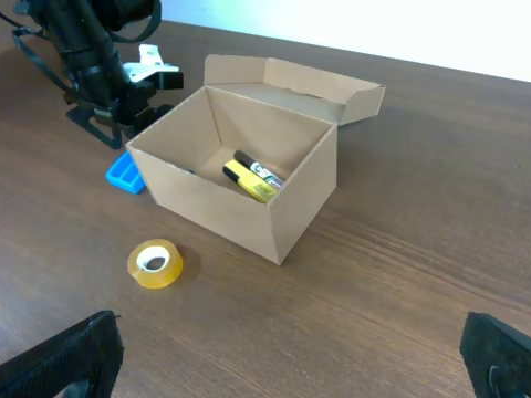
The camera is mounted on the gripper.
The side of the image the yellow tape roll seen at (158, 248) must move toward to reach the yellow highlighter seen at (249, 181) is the right.
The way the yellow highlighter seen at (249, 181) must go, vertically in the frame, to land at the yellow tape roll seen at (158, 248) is down.
